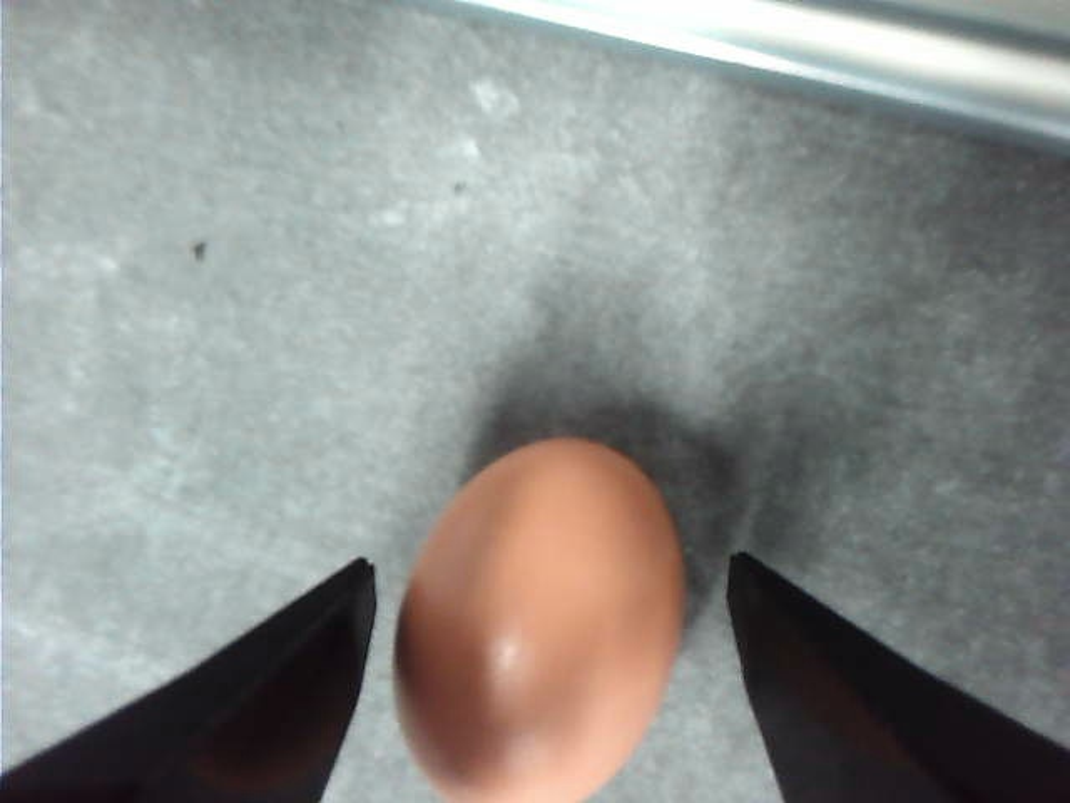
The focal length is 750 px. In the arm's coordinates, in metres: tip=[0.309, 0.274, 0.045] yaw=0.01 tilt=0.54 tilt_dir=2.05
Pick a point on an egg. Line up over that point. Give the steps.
Egg: pixel (540, 619)
Spot straight below the gripper: (554, 580)
Gap right in the image ≈ 0.003 m
Gap up in the image ≈ -0.003 m
Image right, in the arm's axes = (cos(yaw), sin(yaw)) = (cos(0.01), sin(0.01)) = (1.000, 0.010)
Image up, in the arm's axes = (-sin(yaw), cos(yaw)) = (-0.010, 1.000)
Move = gap right * image right + gap up * image up = 0.003 * (1.000, 0.010) + (-0.003) * (-0.010, 1.000) = (0.003, -0.003) m
Target = tip + move = (0.309, 0.274) + (0.003, -0.003) = (0.312, 0.271) m
Length of the move = sqrt(0.003^2 + (-0.003)^2) = 0.004 m
Already lined up (within 0.02 m)? 0.004 < 0.02, so yes
